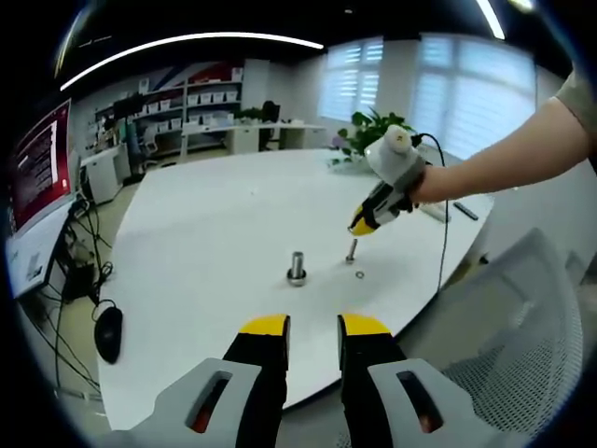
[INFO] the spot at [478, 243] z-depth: 61.4 in
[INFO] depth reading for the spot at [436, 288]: 14.5 in
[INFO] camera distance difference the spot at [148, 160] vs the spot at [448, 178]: 117.1 in
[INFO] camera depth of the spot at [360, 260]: 16.9 in
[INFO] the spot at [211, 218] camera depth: 19.7 in
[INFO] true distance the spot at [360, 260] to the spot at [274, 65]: 236.2 in
